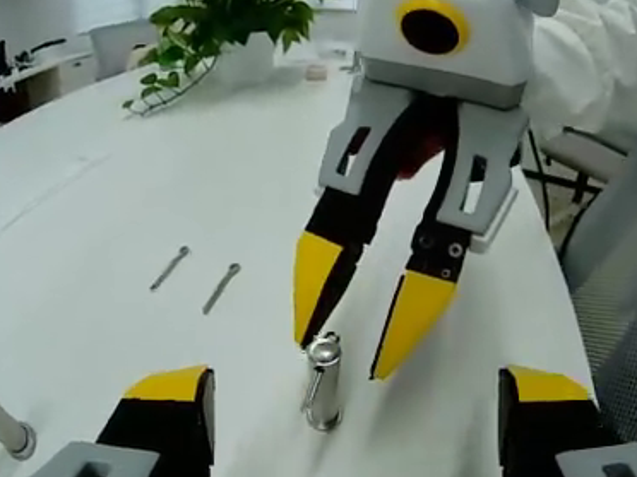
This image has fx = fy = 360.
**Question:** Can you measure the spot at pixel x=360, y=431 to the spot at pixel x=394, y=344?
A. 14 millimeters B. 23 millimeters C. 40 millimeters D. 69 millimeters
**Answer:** D

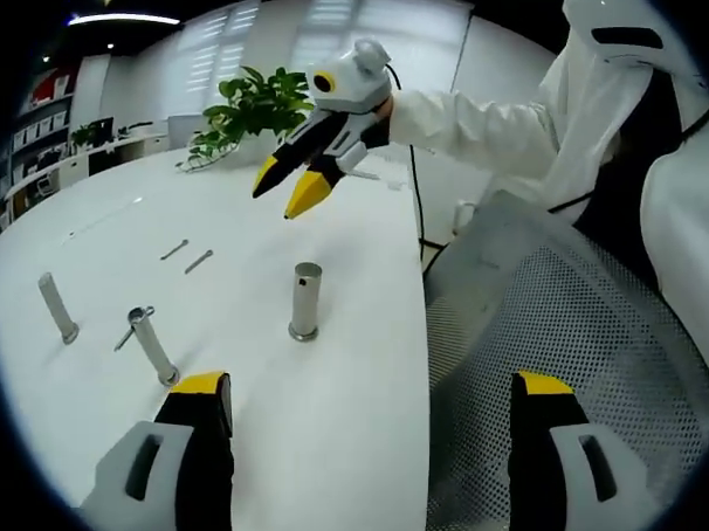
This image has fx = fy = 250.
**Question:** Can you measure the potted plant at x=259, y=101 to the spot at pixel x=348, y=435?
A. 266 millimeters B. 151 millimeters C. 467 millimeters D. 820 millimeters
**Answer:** D

